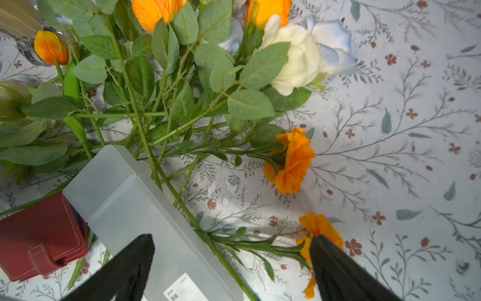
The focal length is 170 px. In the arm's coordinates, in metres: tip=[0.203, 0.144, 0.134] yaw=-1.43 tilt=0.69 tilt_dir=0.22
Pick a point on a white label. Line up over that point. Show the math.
White label: at (183, 291)
Spot straight below the gripper: (240, 212)
Error right in the image ≈ -0.055 m
Error up in the image ≈ -0.064 m
Image right, in the arm's axes = (cos(yaw), sin(yaw)) = (cos(-1.43), sin(-1.43)) = (0.140, -0.990)
Image up, in the arm's axes = (-sin(yaw), cos(yaw)) = (0.990, 0.140)
Move = error right * image right + error up * image up = -0.055 * (0.140, -0.990) + (-0.064) * (0.990, 0.140) = (-0.071, 0.045) m
Goal = tip + move = (0.203, 0.144) + (-0.071, 0.045) = (0.132, 0.189) m
Length of the move = sqrt((-0.071)^2 + 0.045^2) = 0.084 m
Lined up before moving (within 0.02 m)? 0.084 >= 0.02, so no
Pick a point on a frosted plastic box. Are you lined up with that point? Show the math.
Frosted plastic box: at (124, 207)
Spot straight below the gripper: (240, 212)
Error right in the image ≈ -0.115 m
Error up in the image ≈ 0.009 m
Image right, in the arm's axes = (cos(yaw), sin(yaw)) = (cos(-1.43), sin(-1.43)) = (0.140, -0.990)
Image up, in the arm's axes = (-sin(yaw), cos(yaw)) = (0.990, 0.140)
Move = error right * image right + error up * image up = -0.115 * (0.140, -0.990) + 0.009 * (0.990, 0.140) = (-0.007, 0.115) m
Goal = tip + move = (0.203, 0.144) + (-0.007, 0.115) = (0.196, 0.259) m
Length of the move = sqrt((-0.007)^2 + 0.115^2) = 0.115 m
Lined up (within 0.02 m)? 0.115 >= 0.02, so no
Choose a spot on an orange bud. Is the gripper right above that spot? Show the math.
Orange bud: at (50, 49)
Spot straight below the gripper: (240, 212)
Error right in the image ≈ -0.264 m
Error up in the image ≈ 0.203 m
Image right, in the arm's axes = (cos(yaw), sin(yaw)) = (cos(-1.43), sin(-1.43)) = (0.140, -0.990)
Image up, in the arm's axes = (-sin(yaw), cos(yaw)) = (0.990, 0.140)
Move = error right * image right + error up * image up = -0.264 * (0.140, -0.990) + 0.203 * (0.990, 0.140) = (0.164, 0.290) m
Goal = tip + move = (0.203, 0.144) + (0.164, 0.290) = (0.367, 0.434) m
Length of the move = sqrt(0.164^2 + 0.290^2) = 0.333 m
Lined up (within 0.02 m)? 0.333 >= 0.02, so no
